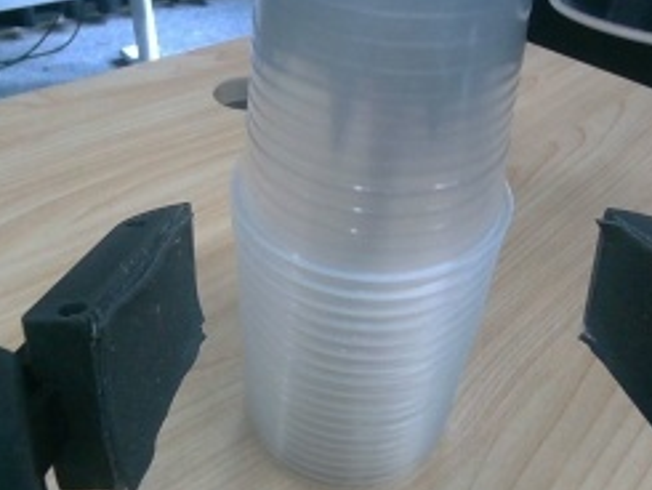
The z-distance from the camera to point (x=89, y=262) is 3.2 in.
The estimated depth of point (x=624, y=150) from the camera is 14.0 in.
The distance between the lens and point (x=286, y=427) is 6.9 in.
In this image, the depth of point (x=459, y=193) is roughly 4.8 in.
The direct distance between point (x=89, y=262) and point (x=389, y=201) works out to 2.3 in.
